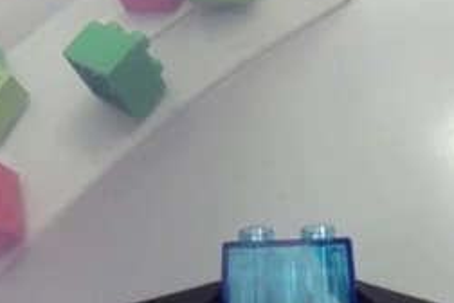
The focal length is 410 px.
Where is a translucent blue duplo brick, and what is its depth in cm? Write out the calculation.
Location: (287, 282)
Edge pixels: (222, 276), (354, 276)
Size in the image = 354 − 222 = 132 px
Real size ≈ 3.2 cm
Distance = focal length × real size / size in the image = 410 × 3.2 / 132 = 9.9 cm
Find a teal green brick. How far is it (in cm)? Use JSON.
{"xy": [107, 51], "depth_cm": 13.4}
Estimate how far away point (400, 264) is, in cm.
12.5
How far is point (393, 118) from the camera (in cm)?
14.8
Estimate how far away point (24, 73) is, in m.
0.187
